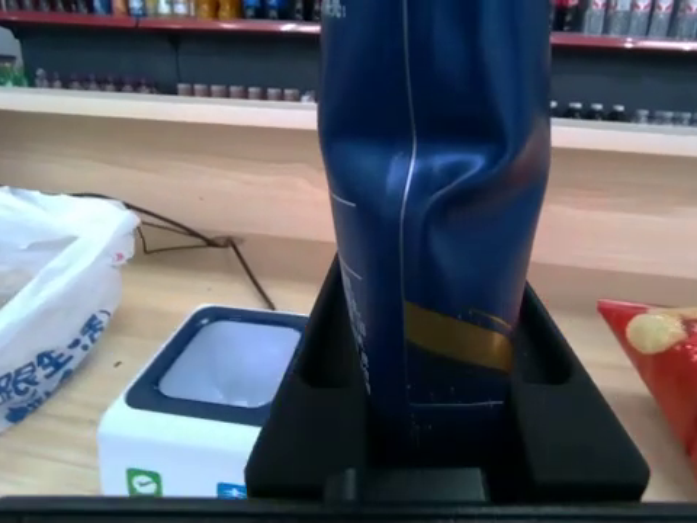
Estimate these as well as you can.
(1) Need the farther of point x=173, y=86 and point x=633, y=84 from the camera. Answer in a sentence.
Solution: Point x=173, y=86 is more distant.
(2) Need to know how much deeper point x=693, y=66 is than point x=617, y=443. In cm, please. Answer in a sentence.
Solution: That's about 150.5 centimeters.
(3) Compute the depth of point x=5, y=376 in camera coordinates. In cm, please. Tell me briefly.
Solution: Estimated at 32.0 centimeters.
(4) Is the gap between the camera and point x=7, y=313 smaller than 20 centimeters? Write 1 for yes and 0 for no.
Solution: 0
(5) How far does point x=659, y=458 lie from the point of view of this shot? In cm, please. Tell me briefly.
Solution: Looks like 28.7 centimeters.
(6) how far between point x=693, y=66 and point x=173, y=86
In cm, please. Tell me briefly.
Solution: Around 194.8 centimeters, point to point.
